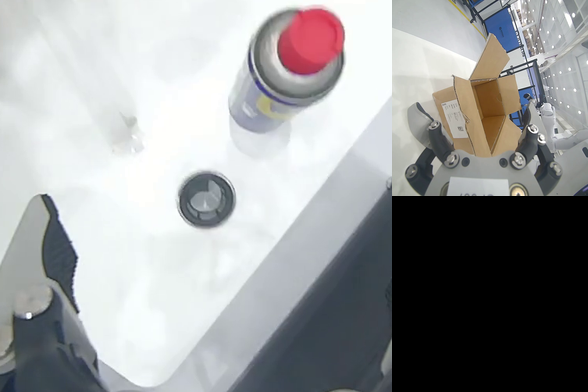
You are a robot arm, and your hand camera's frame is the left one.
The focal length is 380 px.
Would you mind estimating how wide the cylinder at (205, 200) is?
5.5 cm.
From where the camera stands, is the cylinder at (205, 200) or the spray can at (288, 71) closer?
The spray can.
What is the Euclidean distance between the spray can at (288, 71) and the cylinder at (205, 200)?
18.2 cm.
